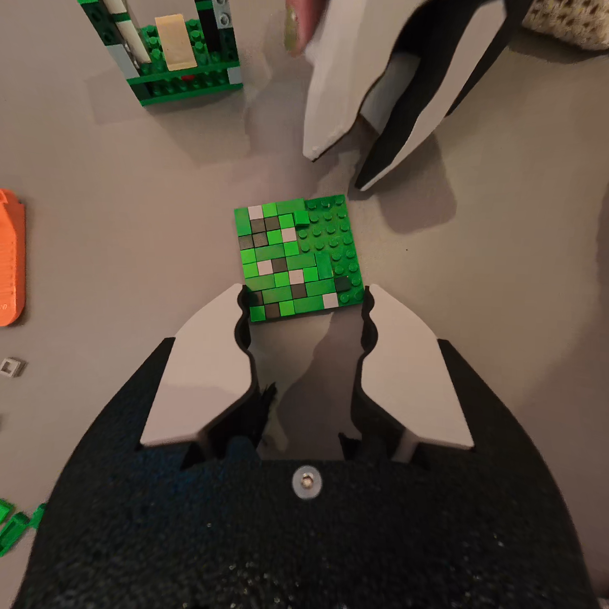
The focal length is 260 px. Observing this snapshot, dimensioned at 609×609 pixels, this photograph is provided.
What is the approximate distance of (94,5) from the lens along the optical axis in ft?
0.366

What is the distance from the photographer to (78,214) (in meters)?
0.145

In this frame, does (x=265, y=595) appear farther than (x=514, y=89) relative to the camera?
No

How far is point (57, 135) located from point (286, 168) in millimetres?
136

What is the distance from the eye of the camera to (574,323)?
0.522ft

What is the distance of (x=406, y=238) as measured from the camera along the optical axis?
0.159 metres

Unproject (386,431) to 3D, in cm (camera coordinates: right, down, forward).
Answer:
(2.1, 3.3, 6.7)

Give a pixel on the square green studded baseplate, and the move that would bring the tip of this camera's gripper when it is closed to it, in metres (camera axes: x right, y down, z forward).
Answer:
(339, 244), offset (0.020, -0.026, 0.003)

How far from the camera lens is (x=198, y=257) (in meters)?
0.147

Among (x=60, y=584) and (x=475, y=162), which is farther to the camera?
(x=475, y=162)

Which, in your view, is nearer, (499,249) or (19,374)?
(19,374)

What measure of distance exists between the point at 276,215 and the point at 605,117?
25.1cm

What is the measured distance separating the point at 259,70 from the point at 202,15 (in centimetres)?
4.4

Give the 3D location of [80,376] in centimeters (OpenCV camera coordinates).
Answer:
(-11.6, 3.8, 13.3)

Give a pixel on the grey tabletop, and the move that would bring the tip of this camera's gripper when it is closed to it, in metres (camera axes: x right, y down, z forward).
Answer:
(132, 204), offset (-0.101, -0.049, 0.005)

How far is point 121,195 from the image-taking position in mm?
149

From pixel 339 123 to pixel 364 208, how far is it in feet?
0.191

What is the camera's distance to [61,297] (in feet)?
0.453

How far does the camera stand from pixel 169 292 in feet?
0.470
